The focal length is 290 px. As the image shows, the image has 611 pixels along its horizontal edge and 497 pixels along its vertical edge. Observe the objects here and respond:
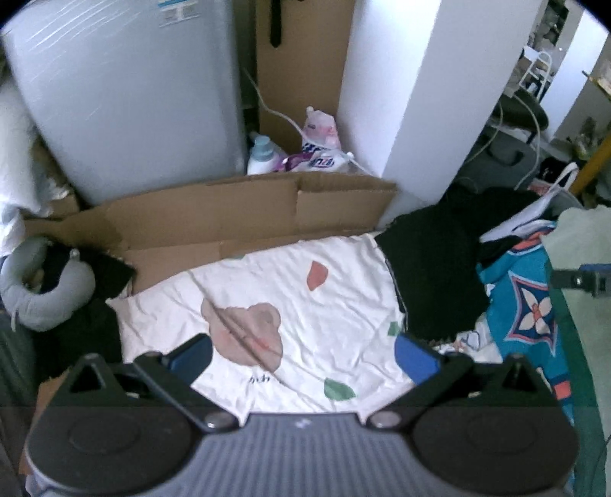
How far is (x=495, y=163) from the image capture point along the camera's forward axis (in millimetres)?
812

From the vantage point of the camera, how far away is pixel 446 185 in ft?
2.323

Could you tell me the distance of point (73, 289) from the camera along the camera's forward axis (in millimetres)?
521

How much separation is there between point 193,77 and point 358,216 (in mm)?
541

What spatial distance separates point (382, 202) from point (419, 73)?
35.4 cm

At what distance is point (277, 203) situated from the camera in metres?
0.682

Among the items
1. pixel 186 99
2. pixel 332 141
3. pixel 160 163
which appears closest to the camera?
pixel 186 99

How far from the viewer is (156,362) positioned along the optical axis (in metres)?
0.082

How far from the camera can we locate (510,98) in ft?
2.068

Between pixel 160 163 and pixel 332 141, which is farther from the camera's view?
pixel 332 141

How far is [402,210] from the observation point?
78.6cm

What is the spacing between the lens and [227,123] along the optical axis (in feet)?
1.794

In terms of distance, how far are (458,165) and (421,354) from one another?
0.708 metres

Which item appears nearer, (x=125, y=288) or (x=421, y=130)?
(x=421, y=130)

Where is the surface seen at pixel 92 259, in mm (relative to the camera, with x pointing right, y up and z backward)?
(-616, 0, -643)

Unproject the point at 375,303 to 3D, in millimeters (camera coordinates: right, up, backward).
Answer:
(183, -112, -688)

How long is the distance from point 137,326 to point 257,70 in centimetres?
76.7

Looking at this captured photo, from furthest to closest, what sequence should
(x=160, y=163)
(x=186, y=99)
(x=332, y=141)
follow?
(x=332, y=141) > (x=160, y=163) > (x=186, y=99)

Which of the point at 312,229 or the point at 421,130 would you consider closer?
the point at 421,130

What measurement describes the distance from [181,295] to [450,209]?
780 millimetres

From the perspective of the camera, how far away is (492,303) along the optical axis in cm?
66.1

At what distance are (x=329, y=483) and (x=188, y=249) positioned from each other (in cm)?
80.3

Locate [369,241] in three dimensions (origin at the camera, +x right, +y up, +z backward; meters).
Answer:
(0.183, 0.051, -0.771)
